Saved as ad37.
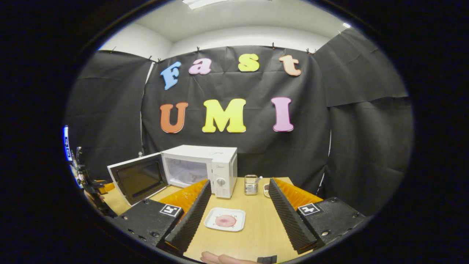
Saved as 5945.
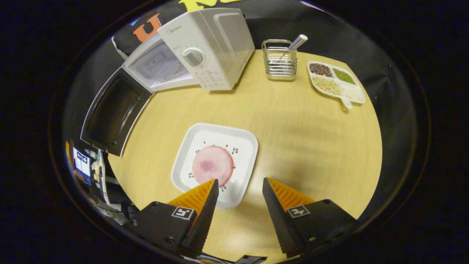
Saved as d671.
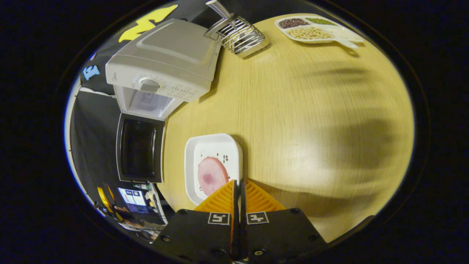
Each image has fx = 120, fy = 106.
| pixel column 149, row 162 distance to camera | 42.0cm. |
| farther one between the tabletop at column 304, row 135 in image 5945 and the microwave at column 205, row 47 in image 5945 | The tabletop. |
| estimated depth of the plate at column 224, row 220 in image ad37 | 34.8cm. |
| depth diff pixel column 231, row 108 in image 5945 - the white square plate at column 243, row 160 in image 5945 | 5.7cm. |
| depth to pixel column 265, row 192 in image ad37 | 57.2cm. |
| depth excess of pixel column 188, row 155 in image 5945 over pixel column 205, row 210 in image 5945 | 13.8cm. |
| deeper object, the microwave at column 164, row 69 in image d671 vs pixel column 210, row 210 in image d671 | The microwave at column 164, row 69 in image d671. |
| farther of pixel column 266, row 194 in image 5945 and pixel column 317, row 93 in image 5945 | Pixel column 317, row 93 in image 5945. |
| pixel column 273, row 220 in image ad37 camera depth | 33.3cm. |
